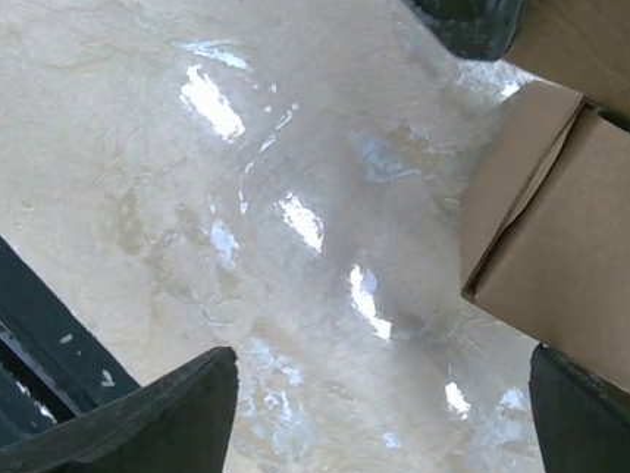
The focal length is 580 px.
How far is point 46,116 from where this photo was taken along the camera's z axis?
240 millimetres

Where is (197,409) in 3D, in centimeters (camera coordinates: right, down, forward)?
(-2.4, 3.5, 11.9)

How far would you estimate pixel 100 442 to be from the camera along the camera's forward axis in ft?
0.28

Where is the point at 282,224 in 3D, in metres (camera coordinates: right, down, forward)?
(-0.012, -0.005, 0.231)

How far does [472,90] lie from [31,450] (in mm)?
178

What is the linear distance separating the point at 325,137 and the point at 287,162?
0.02 meters

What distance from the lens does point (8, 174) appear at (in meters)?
0.25

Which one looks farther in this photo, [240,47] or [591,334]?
[240,47]

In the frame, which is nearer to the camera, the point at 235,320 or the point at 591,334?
the point at 591,334

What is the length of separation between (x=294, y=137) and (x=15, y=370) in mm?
161

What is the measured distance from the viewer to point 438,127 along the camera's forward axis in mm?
213

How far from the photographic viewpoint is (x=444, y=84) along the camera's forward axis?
0.690 ft

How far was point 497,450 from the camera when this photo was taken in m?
0.23

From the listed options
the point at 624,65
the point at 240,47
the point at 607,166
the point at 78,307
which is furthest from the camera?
the point at 78,307

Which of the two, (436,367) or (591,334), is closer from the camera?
(591,334)

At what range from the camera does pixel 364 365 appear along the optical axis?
235 mm

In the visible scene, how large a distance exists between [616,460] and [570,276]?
0.05 meters

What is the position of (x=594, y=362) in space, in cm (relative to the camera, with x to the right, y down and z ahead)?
(6.5, 2.9, 12.6)

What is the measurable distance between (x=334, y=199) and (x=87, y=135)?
0.10 metres

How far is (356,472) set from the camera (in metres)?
0.24

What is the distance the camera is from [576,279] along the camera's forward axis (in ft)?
0.40

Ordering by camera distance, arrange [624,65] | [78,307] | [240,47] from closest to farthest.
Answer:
[624,65]
[240,47]
[78,307]

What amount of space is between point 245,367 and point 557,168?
16.7 centimetres
